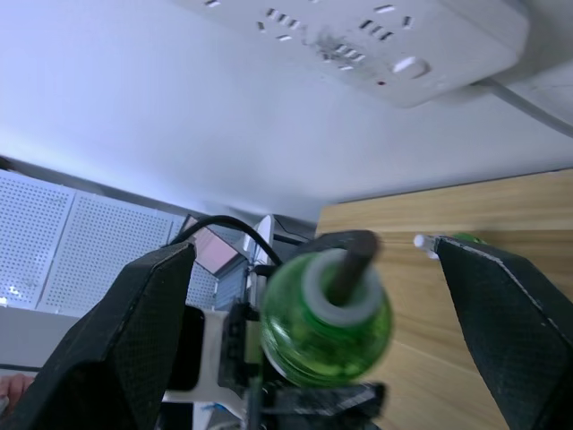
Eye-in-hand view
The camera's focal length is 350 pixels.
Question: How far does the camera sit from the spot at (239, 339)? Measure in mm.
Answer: ~186 mm

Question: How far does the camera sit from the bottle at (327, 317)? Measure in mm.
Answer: ~94 mm

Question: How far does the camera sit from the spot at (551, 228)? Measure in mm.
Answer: ~290 mm

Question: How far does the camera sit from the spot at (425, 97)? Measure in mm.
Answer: ~212 mm

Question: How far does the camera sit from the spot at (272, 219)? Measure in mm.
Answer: ~957 mm

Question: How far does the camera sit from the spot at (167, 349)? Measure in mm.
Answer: ~82 mm

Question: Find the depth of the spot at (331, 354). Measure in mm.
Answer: ~96 mm

